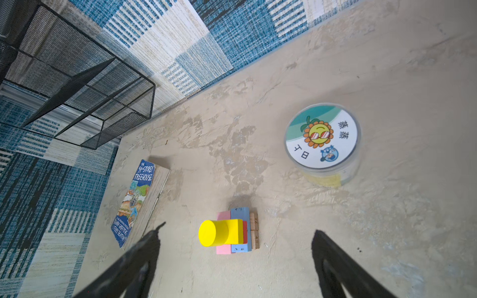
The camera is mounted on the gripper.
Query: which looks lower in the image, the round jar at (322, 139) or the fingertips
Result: The fingertips are lower in the image.
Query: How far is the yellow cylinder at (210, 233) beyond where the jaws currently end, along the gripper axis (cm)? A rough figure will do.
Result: The yellow cylinder at (210, 233) is 9 cm ahead.
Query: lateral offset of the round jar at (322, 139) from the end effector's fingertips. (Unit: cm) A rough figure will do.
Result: Just about 10 cm to the right.
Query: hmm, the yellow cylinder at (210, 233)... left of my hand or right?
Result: Left, I think.
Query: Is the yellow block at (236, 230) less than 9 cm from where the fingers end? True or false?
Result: False
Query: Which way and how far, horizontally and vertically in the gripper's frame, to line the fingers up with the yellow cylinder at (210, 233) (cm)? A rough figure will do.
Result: Go 3 cm to the left and 11 cm down.
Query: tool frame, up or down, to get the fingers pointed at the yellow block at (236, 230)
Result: To aim directly at the yellow block at (236, 230), the end effector must shift, in its own frame, down.
